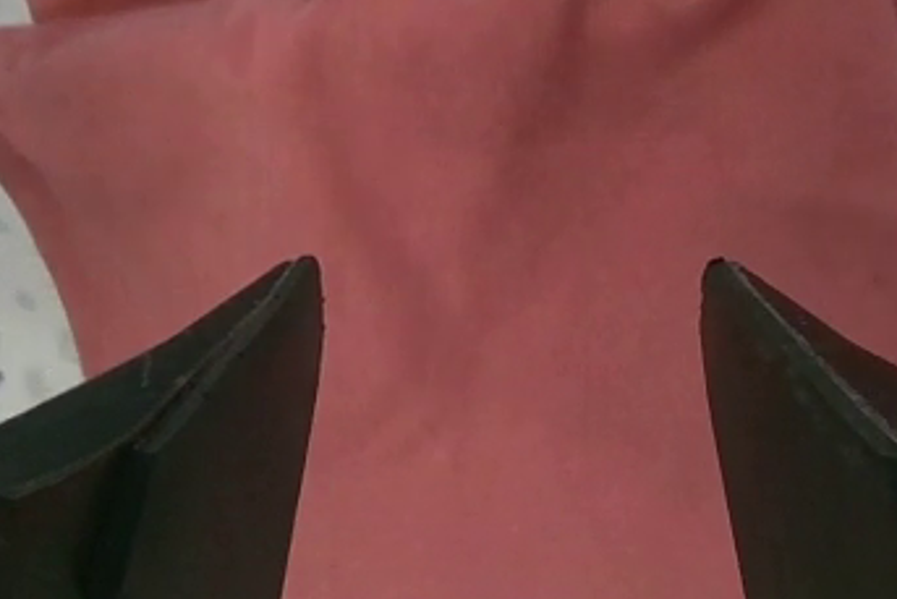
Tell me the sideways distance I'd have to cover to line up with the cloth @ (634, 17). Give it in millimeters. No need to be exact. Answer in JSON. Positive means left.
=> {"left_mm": -23}
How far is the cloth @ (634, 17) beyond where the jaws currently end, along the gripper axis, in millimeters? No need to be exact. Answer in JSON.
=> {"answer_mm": 65}
